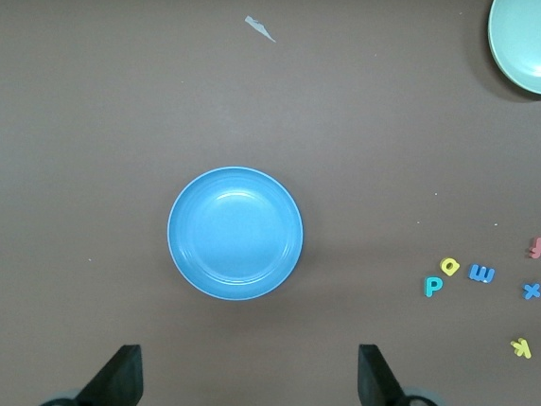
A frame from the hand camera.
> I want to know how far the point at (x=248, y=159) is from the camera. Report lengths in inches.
The camera sees the point at (x=248, y=159) at a depth of 21.7 in.
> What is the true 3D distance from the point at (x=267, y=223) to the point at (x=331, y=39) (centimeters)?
A straight line from the point at (x=267, y=223) to the point at (x=331, y=39) would be 28.6 cm long.
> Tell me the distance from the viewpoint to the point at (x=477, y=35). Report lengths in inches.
Measured from the camera, the point at (x=477, y=35) is 21.2 in away.
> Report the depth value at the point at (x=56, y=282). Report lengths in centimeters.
The camera is separated from the point at (x=56, y=282) by 56.5 cm.
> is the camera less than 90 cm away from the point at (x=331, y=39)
yes
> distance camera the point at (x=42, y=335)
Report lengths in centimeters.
The point at (x=42, y=335) is at a depth of 57.2 cm.
